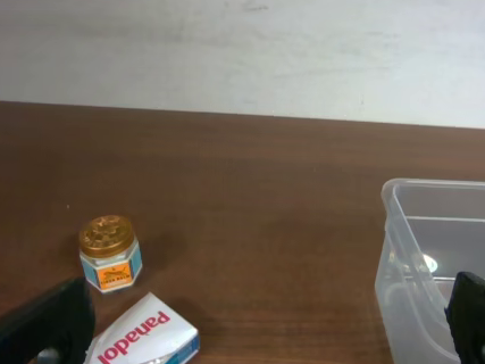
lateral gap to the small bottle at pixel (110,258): Left: 12.1 centimetres.
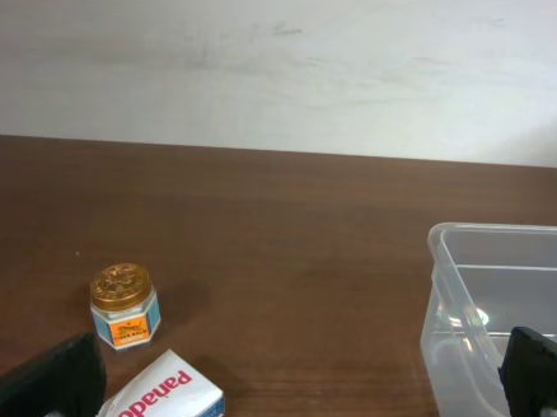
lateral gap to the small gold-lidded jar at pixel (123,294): Left: 12.1 centimetres.
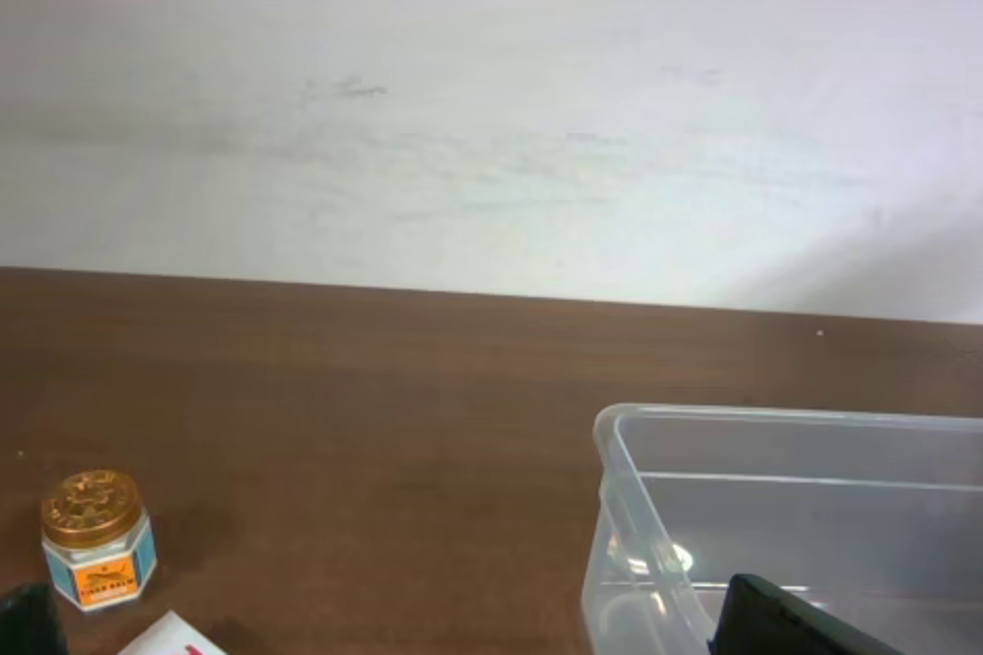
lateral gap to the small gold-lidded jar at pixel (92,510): Left: 12.5 centimetres.
